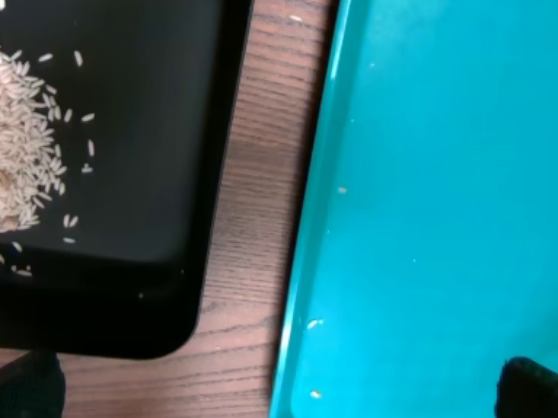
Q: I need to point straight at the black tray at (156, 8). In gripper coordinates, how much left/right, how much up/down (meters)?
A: Left 0.053 m, then up 0.060 m
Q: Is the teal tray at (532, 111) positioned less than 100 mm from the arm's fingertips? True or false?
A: False
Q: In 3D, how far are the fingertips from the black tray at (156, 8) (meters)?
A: Roughly 0.166 m
